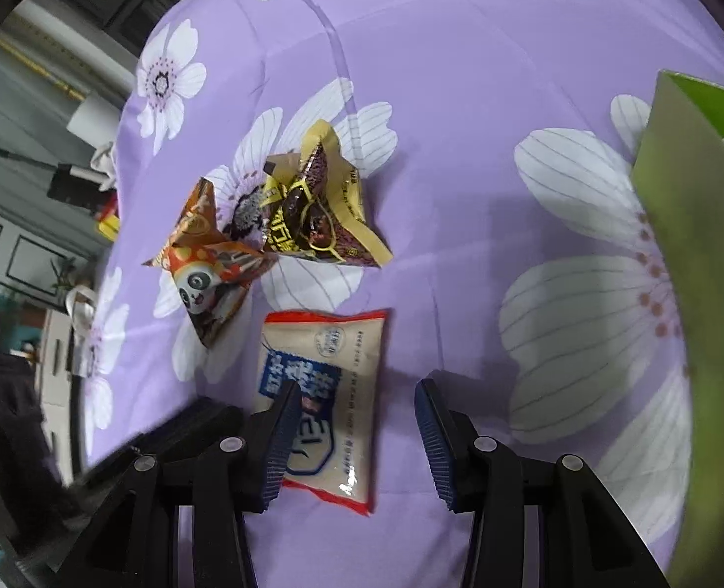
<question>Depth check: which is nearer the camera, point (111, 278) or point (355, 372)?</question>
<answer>point (355, 372)</answer>
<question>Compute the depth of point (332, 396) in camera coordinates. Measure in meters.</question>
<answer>~0.130m</answer>
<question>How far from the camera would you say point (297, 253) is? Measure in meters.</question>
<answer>~0.147m</answer>
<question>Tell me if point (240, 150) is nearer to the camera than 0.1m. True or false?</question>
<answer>false</answer>
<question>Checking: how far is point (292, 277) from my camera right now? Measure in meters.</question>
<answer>~0.175m</answer>
